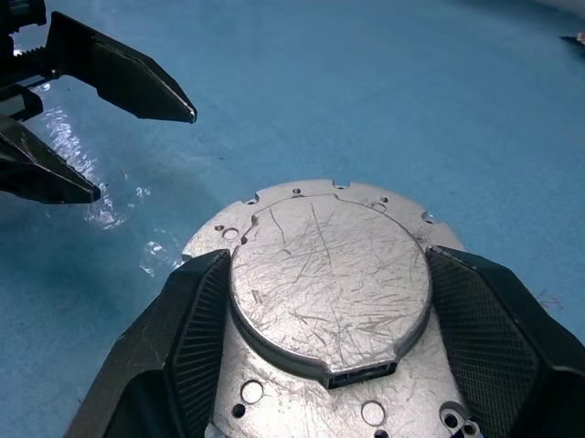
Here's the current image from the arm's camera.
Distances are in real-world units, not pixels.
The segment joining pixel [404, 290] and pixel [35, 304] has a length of 17.8 centimetres.
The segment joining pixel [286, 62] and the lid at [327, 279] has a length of 31.5 centimetres.
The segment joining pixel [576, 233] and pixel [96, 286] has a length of 26.8 centimetres.
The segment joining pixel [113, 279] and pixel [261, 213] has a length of 11.3 centimetres.
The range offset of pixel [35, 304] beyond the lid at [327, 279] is 8.1 centimetres.
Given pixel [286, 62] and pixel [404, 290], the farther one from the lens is pixel [286, 62].
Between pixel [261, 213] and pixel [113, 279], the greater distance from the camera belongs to pixel [113, 279].
